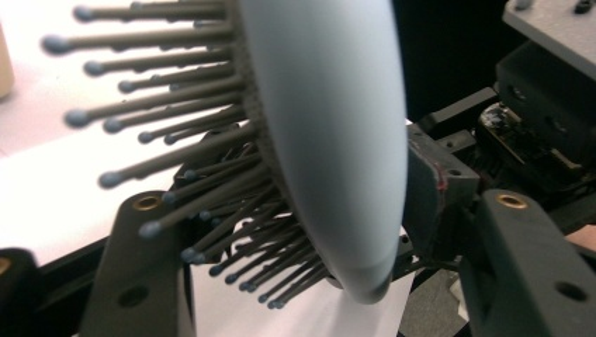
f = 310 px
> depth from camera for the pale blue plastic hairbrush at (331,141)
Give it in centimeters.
The camera is 5.2 cm from the pale blue plastic hairbrush at (331,141).
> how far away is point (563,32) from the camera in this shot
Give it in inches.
Around 3.9 in.
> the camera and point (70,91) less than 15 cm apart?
No.
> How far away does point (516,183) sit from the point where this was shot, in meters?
Roughly 0.129 m.
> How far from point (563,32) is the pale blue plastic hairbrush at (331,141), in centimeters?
I get 10.3 cm.
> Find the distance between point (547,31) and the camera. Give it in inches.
Approximately 4.0 in.
